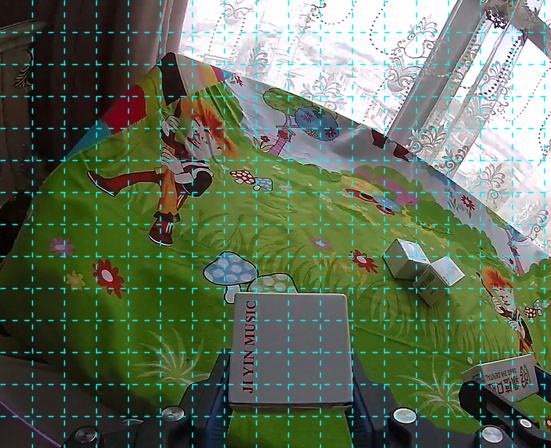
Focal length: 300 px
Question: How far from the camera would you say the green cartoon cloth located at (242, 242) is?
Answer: 32.5 centimeters

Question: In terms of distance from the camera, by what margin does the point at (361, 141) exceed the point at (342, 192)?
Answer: 12.6 centimeters

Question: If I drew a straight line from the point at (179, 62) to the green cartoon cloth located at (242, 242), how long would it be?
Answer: 28.6 centimeters

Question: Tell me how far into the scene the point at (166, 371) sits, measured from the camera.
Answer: 19.1 centimeters

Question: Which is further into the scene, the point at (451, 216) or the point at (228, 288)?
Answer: the point at (451, 216)

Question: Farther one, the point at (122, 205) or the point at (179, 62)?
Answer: the point at (179, 62)

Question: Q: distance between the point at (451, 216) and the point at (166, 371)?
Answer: 60.7 centimeters

